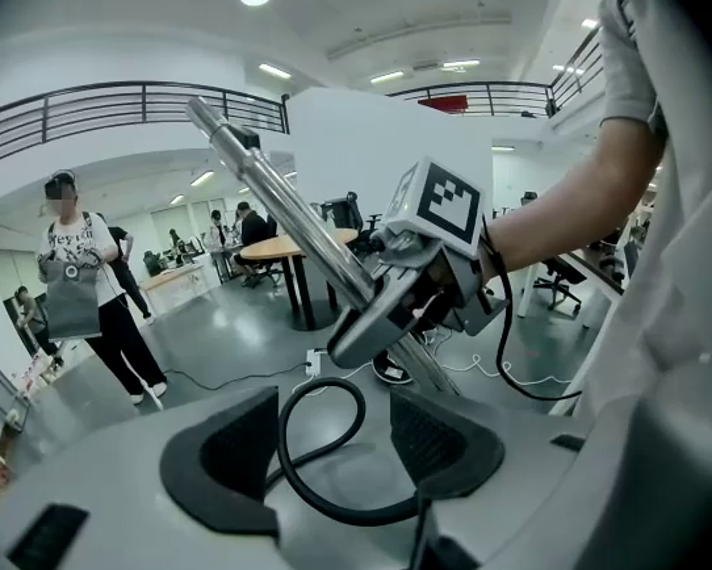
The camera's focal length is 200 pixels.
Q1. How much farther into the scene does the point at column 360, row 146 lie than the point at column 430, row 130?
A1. 55 centimetres

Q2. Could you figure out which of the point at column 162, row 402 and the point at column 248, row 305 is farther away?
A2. the point at column 248, row 305

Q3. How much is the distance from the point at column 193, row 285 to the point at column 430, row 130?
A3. 487 centimetres

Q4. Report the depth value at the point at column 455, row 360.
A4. 126 centimetres

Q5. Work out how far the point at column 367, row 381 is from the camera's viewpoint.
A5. 118 centimetres

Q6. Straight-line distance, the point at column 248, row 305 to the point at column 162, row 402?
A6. 150 centimetres

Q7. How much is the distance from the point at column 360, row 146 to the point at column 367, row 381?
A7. 400 centimetres

